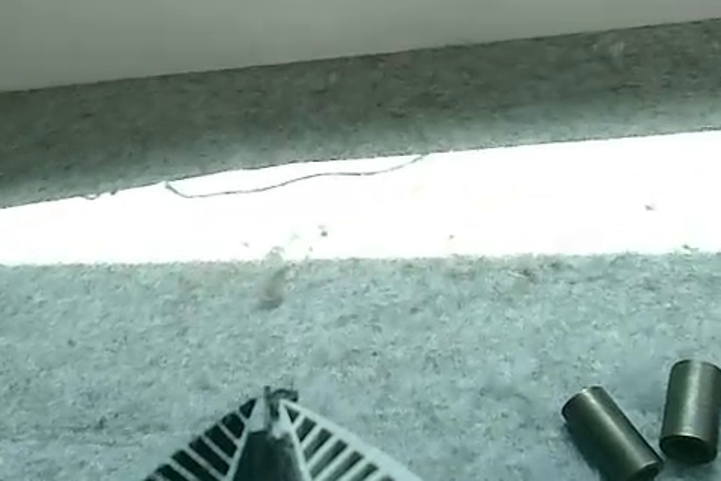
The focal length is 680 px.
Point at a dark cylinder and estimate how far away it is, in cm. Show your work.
Position in the image: (608, 440)
Edges: (588, 457), (631, 422)
Span in the image = sqrt((631 - 588)**2 + (457 - 422)**2) = 55 px
Actual span ~ 1.9 cm
Distance = focal length * actual span / span in the image = 680 * 1.9 / 55 = 23.5 cm
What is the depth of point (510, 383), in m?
0.273
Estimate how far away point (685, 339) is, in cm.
27.5
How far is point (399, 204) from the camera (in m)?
0.357
